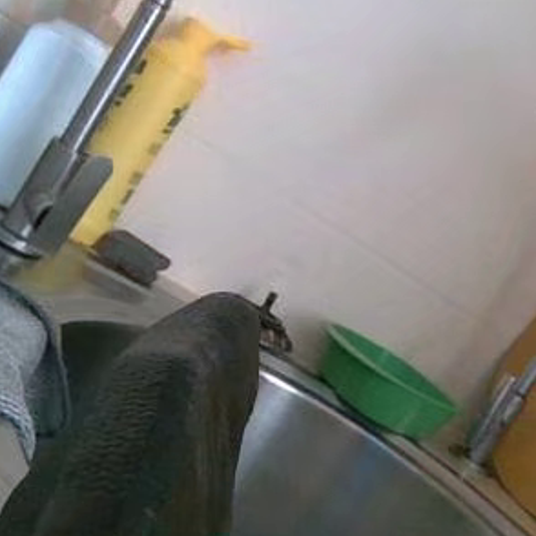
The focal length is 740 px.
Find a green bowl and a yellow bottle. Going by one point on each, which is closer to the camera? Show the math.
Green bowl: pixel (369, 374), depth ≈ 59.0 cm
Yellow bottle: pixel (166, 82), depth ≈ 53.4 cm
Depths: 53.4 < 59.0
Answer: yellow bottle
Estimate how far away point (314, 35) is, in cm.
61.2
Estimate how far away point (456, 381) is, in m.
0.767
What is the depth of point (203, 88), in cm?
58.8
